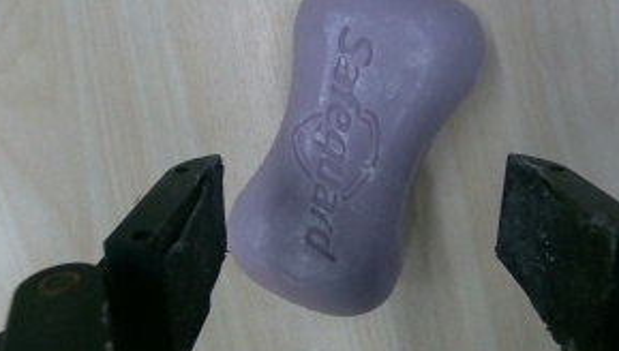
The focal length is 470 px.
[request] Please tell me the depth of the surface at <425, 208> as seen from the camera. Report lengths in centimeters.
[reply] about 14.3 cm
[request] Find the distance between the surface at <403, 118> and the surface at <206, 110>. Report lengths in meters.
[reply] about 0.073 m
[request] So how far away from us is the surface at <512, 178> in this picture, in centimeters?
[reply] about 9.2 cm
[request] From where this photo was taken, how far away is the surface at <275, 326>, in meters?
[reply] about 0.158 m
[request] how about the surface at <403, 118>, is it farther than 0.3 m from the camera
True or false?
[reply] false
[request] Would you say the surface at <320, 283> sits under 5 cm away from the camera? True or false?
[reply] false
